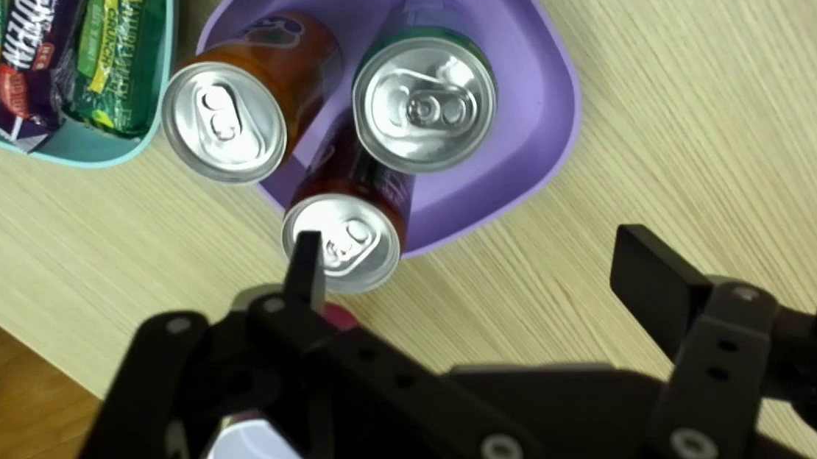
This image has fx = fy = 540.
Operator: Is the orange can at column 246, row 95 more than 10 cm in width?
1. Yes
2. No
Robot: 2
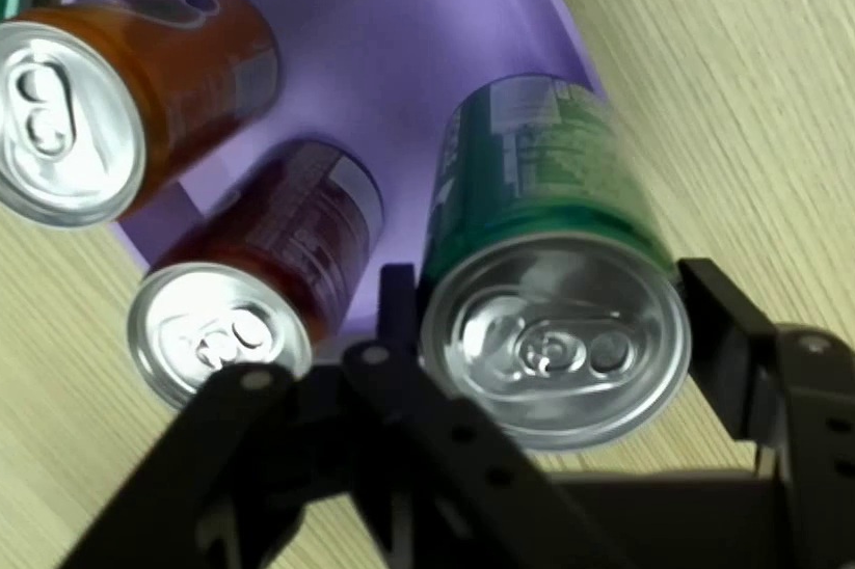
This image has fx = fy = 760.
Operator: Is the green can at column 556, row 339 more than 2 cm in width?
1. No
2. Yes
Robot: 2
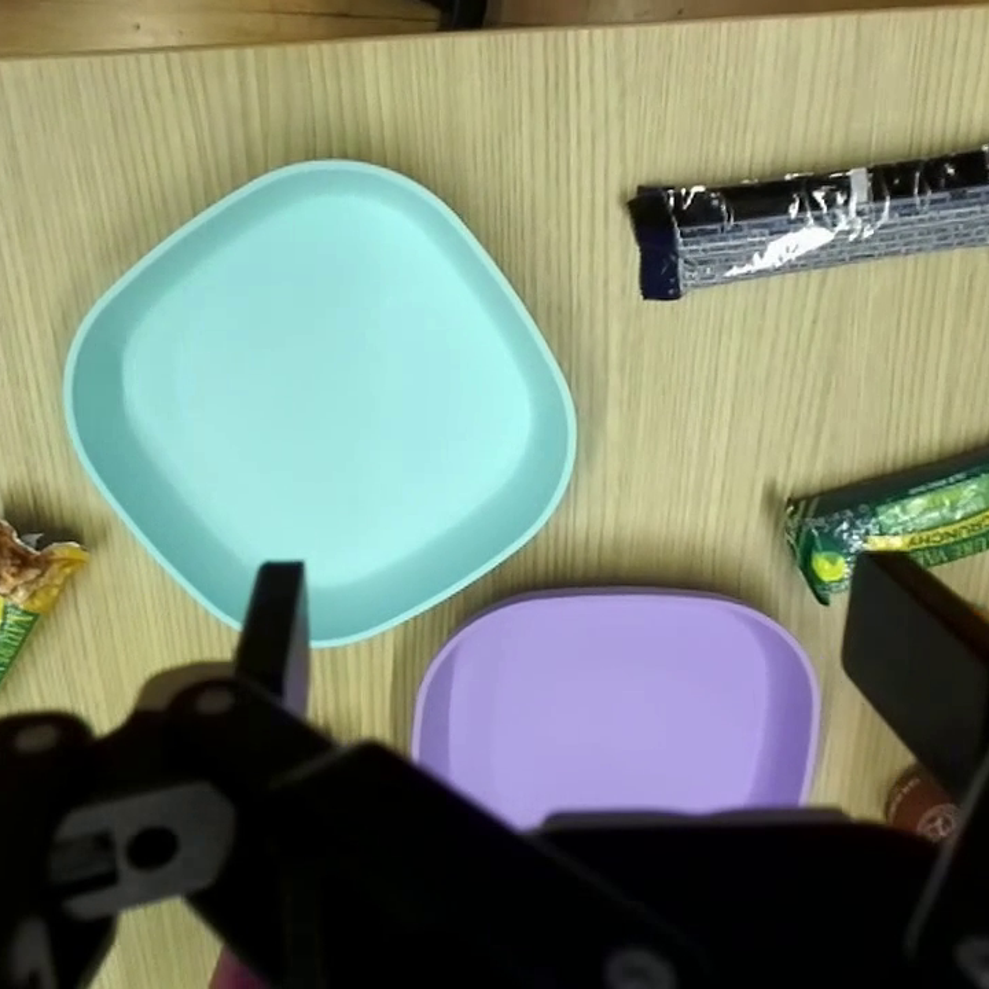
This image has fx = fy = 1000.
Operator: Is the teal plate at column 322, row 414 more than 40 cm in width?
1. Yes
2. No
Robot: 2
